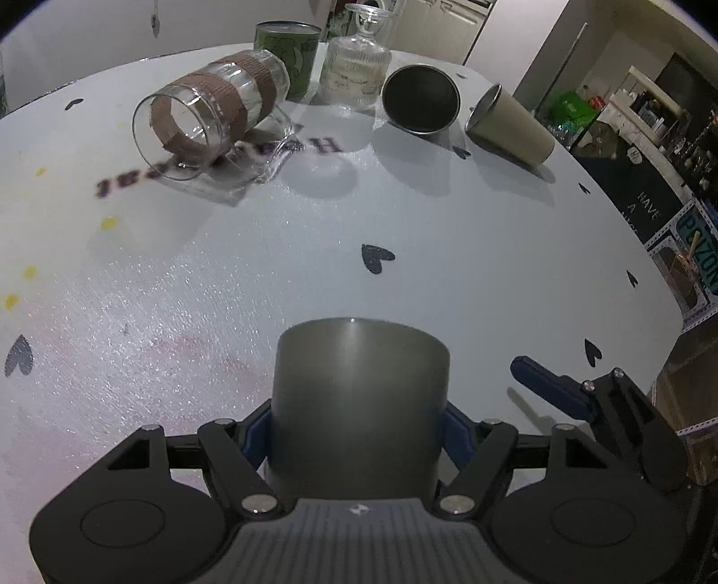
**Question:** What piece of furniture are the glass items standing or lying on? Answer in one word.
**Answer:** Table

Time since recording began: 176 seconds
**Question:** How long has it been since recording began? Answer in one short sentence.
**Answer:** It has been 176 seconds since recording began.

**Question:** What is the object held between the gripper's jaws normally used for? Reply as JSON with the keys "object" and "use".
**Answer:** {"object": "cup", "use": "holding drinks"}

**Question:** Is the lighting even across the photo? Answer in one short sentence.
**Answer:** No, the background at the right is darker than the middle of the picture.

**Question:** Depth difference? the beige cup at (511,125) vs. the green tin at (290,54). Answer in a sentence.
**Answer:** The additional distance from the camera to the beige cup at (511,125), beyond the green tin at (290,54), is 6.0 cm.

